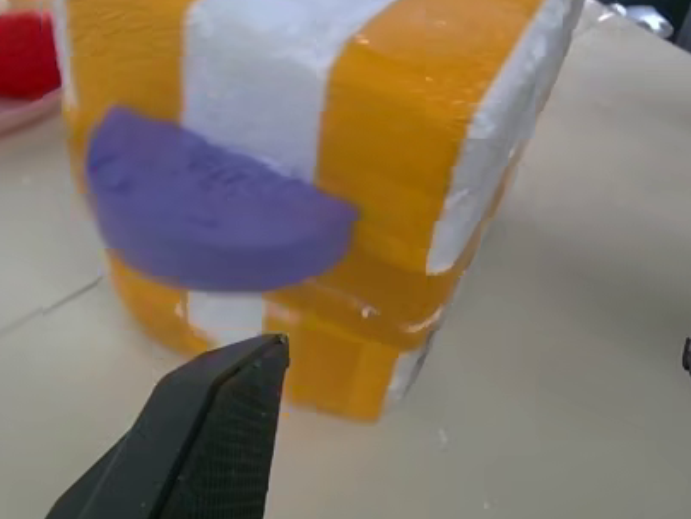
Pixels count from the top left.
Prompt: Report the depth value at the spot at pixel (320, 391).
Response: 33 centimeters

Prompt: Depth of the spot at pixel (286, 107) from the viewer?
Response: 23 centimeters

Prompt: Which one is more in the foreground, the spot at pixel (260, 16) or the spot at pixel (166, 351)?
Response: the spot at pixel (260, 16)

Prompt: Quick check: how far is the spot at pixel (320, 391) from the spot at pixel (378, 69)?
Response: 17 centimeters

Prompt: How far does the spot at pixel (419, 209) lie from the point of view of this shot?
Response: 23 centimeters

Prompt: how far is it the spot at pixel (419, 209) to the spot at pixel (260, 16)
Response: 8 centimeters

Prompt: Depth reading at the spot at pixel (378, 69)?
Response: 22 centimeters

Prompt: How far from the camera would you say the spot at pixel (240, 91) is?
Response: 23 centimeters

